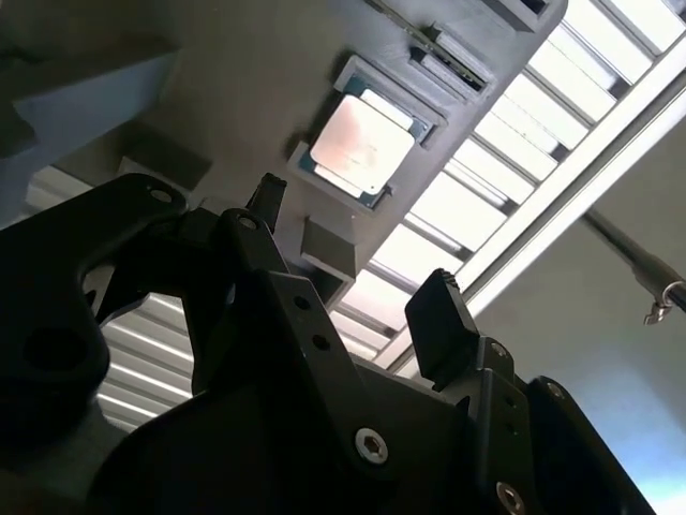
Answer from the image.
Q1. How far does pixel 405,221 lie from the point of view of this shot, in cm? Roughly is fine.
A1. That's 26 cm.

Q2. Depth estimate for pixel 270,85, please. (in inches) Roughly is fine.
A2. 8 in from the camera.

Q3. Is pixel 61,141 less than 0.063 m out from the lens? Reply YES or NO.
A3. NO.

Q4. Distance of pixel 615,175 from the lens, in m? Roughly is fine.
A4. It's roughly 0.24 m from the lens.

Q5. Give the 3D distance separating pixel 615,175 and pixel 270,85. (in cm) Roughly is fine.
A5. The distance is about 20 cm.

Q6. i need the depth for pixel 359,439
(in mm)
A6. Maybe 62 mm.

